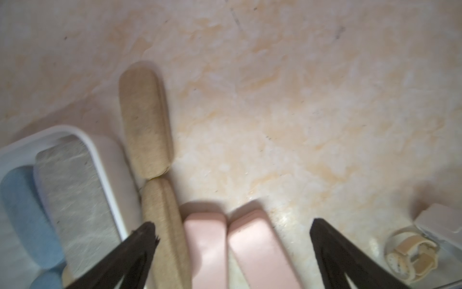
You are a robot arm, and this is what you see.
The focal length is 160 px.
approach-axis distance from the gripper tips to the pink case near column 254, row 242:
90 millimeters
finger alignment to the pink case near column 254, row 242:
Right: 31 millimeters, then down: 142 millimeters
